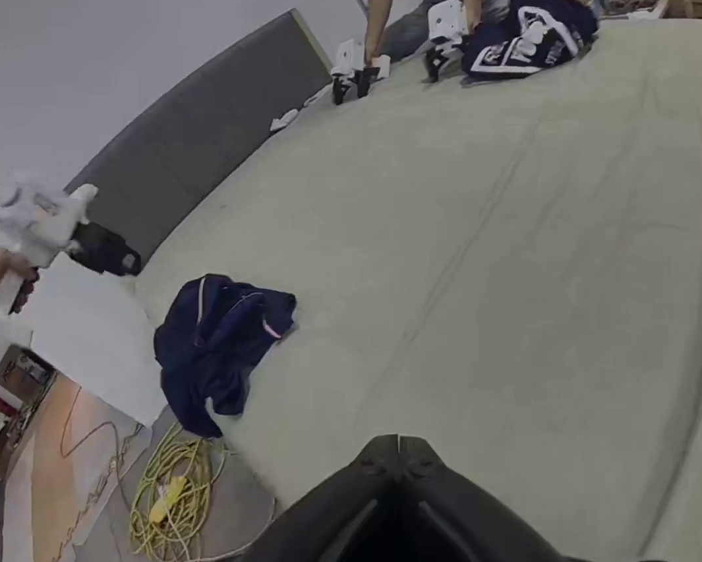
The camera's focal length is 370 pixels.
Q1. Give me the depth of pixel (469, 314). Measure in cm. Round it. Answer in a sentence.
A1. The z-distance from the camera to pixel (469, 314) is 34 cm.

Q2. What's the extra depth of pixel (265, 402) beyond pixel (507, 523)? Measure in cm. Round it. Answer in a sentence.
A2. Along the viewing axis, pixel (265, 402) lies beyond pixel (507, 523) by 36 cm.

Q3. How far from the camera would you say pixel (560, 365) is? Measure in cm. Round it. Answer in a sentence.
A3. Pixel (560, 365) appears at a camera distance of 26 cm.

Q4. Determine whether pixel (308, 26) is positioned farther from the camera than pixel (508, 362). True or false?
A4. True.

